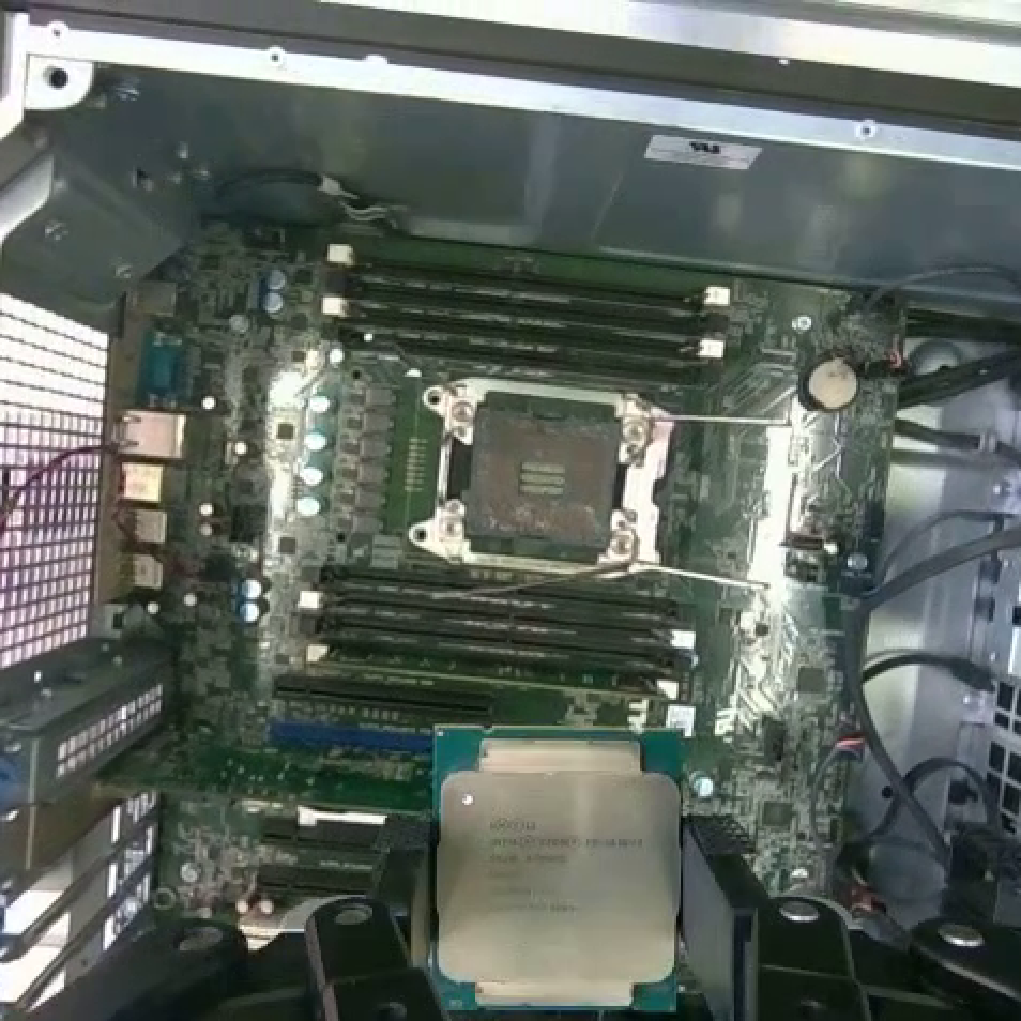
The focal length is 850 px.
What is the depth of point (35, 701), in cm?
26.5
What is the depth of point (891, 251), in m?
0.300
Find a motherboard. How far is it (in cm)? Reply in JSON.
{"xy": [450, 482], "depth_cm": 35.0}
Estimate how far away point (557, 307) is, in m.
0.345
